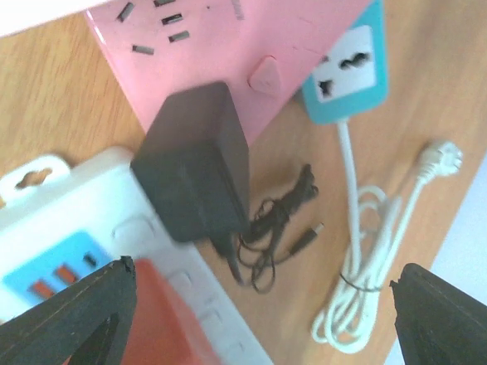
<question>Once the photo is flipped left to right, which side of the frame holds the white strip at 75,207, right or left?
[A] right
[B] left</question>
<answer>[A]</answer>
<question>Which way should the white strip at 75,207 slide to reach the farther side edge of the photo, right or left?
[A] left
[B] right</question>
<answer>[B]</answer>
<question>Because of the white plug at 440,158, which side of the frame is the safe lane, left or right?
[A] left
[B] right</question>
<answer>[A]</answer>
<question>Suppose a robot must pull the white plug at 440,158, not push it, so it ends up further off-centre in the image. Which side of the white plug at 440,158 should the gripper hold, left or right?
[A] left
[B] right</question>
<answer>[B]</answer>
